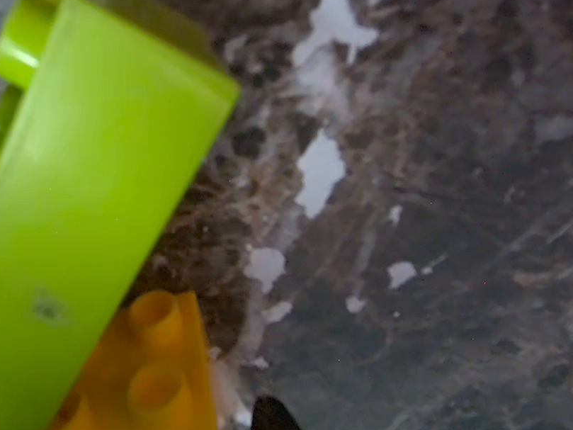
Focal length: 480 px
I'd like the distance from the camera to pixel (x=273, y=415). approx. 9.2cm
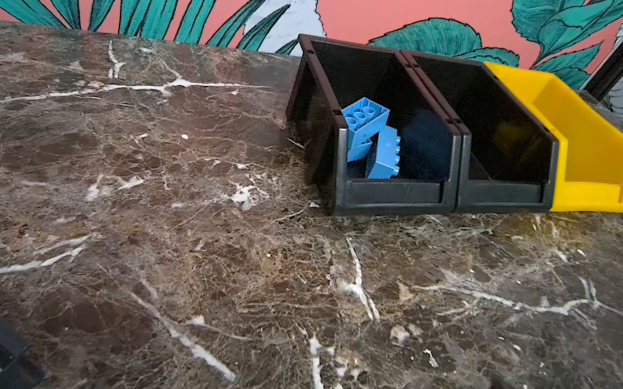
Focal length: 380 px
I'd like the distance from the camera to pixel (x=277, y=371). approx. 24.4cm
